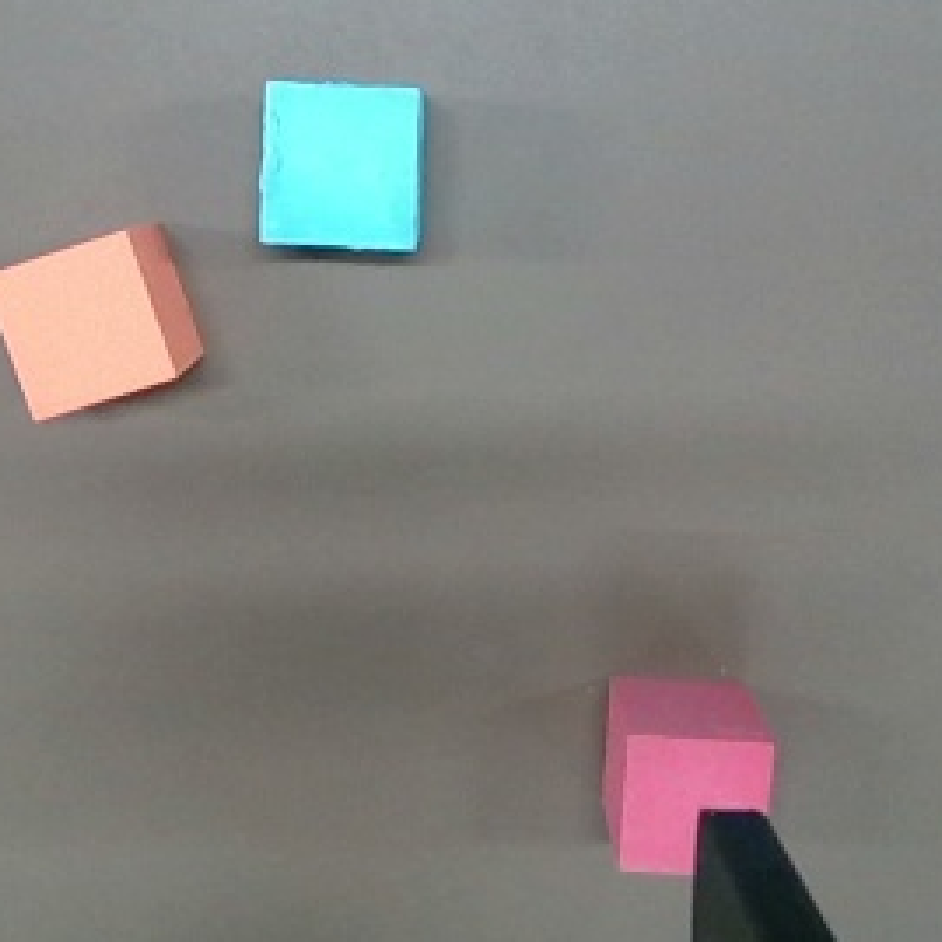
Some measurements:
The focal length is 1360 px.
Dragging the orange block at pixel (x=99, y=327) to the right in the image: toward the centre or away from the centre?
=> Toward the centre
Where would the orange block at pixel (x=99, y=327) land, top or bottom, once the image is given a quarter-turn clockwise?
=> Top
